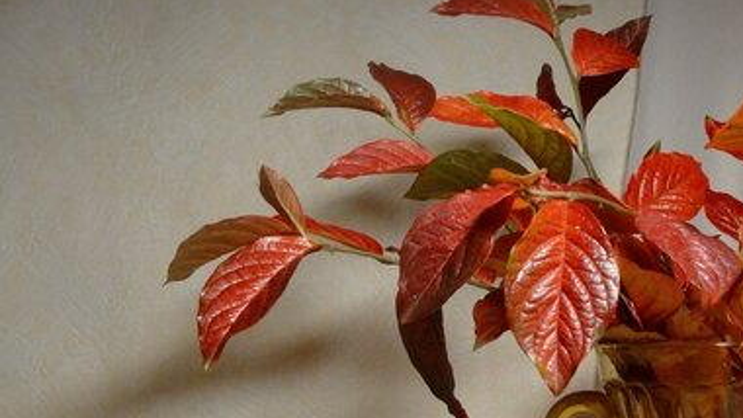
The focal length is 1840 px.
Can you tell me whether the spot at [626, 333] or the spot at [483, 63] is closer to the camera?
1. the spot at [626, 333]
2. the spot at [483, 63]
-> 1.
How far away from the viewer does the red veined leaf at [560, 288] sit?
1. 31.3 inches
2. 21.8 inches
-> 1.
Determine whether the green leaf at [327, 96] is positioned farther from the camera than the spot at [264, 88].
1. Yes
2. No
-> 2.
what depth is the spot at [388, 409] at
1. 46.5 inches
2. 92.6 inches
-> 1.
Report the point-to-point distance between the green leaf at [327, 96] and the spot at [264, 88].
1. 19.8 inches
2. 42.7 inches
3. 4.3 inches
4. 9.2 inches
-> 4.
